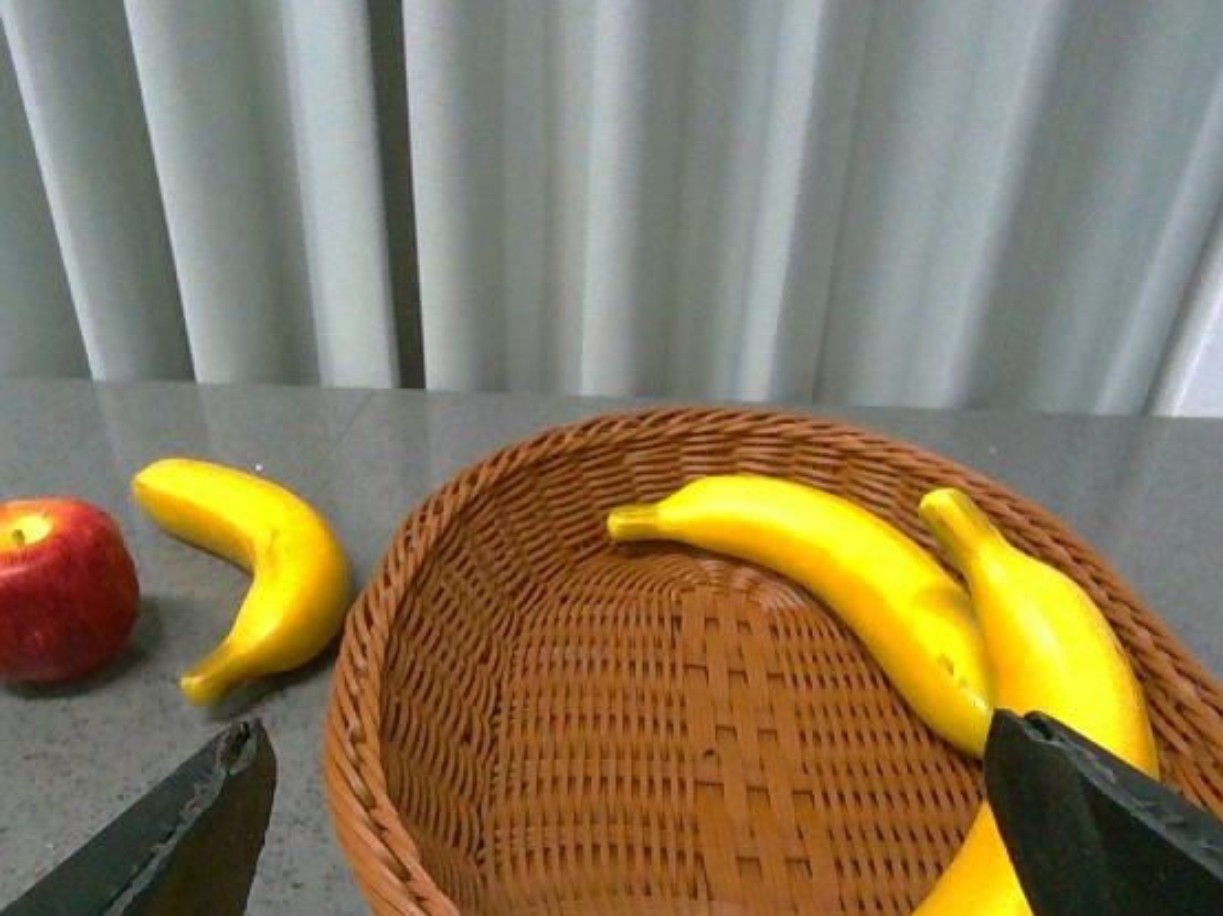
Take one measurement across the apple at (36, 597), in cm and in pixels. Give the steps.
Real size ~ 7.3 cm
Edge pixels: (24, 498), (47, 682)
Apparent size = sqrt((47 - 24)**2 + (682 - 498)**2) = 185 px
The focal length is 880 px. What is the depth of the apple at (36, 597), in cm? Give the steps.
Depth = focal length * real size / apparent size = 880 * 7.3 / 185 = 34.7 cm
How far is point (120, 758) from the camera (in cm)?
31.1
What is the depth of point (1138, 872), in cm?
7.8
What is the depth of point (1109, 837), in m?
0.08
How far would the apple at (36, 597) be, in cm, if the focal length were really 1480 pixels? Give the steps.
Depth = focal length * real size / apparent size = 1480 * 7.3 / 185 = 58.4 cm
